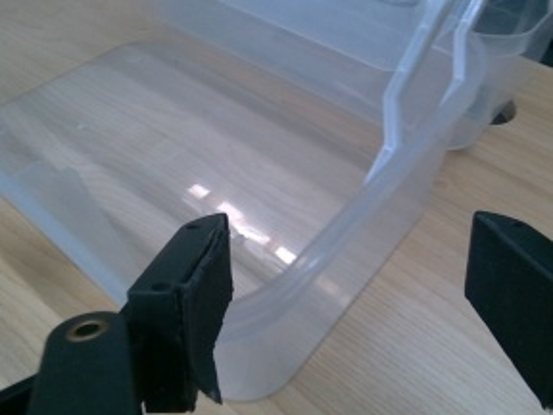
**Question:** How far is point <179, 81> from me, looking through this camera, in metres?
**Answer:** about 0.351 metres

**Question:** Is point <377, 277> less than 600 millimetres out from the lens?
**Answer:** yes

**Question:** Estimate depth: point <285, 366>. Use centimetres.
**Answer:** about 19.2 centimetres

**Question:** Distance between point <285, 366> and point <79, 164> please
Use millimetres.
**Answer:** about 202 millimetres

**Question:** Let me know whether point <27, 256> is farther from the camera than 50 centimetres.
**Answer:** no

